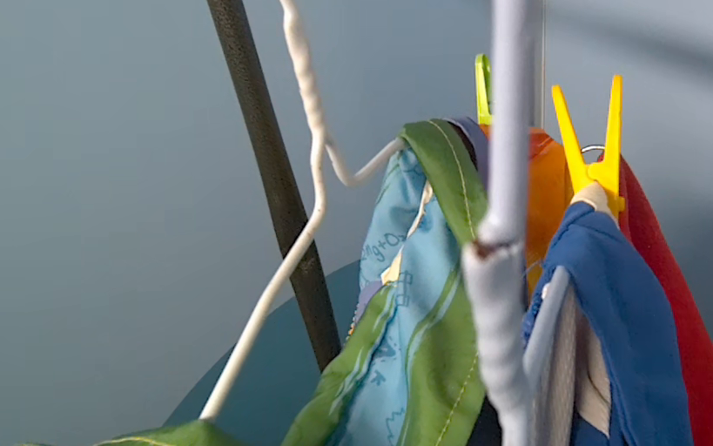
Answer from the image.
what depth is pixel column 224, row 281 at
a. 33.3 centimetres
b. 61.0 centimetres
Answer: b. 61.0 centimetres
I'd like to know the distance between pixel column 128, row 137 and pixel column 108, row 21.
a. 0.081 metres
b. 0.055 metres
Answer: a. 0.081 metres
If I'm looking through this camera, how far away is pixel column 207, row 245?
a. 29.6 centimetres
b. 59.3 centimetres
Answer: b. 59.3 centimetres
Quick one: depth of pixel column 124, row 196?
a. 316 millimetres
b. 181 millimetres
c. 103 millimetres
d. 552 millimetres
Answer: d. 552 millimetres
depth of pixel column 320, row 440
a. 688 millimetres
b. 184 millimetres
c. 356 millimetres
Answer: b. 184 millimetres
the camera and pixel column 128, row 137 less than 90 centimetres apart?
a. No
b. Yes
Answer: b. Yes
